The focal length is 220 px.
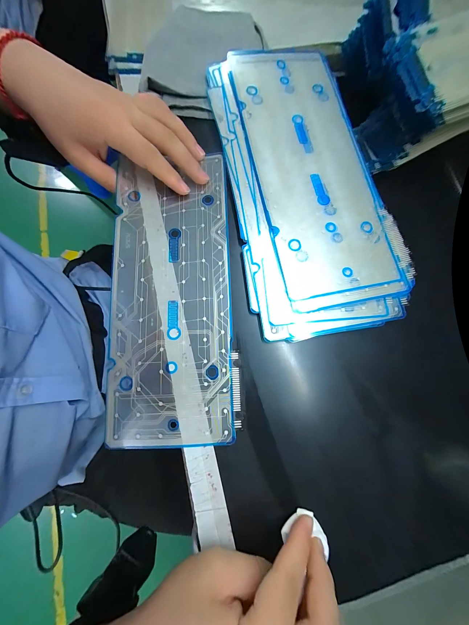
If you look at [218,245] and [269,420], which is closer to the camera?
[269,420]

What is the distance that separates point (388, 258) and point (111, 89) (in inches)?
12.04

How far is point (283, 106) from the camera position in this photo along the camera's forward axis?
0.243 meters

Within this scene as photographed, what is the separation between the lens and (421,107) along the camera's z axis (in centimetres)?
18.5

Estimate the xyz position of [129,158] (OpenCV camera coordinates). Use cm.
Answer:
(-9.8, -14.3, 20.9)

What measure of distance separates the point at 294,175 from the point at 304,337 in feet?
0.530

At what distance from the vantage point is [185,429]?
7.22 inches

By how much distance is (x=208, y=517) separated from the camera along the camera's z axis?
0.565ft

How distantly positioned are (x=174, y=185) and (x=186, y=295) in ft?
0.357

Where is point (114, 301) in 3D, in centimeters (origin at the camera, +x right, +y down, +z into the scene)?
(-10.8, -1.0, 20.3)

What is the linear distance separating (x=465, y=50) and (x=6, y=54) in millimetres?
377

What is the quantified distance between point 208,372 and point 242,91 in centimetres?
30.1

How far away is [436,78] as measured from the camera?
0.597 feet

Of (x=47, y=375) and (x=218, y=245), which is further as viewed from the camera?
(x=47, y=375)

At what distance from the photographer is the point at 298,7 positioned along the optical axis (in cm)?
30.4

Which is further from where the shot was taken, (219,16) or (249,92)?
(219,16)

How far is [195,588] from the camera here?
13.7 centimetres

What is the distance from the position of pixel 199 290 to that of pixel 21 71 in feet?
0.773

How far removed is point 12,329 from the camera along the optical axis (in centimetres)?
21.0

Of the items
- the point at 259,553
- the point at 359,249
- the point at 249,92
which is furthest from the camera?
the point at 249,92

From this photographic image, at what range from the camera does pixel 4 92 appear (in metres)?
0.190

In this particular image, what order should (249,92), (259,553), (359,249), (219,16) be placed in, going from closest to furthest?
(259,553) → (359,249) → (249,92) → (219,16)

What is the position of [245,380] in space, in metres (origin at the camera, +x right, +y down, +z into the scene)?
(0.010, 0.059, 0.194)
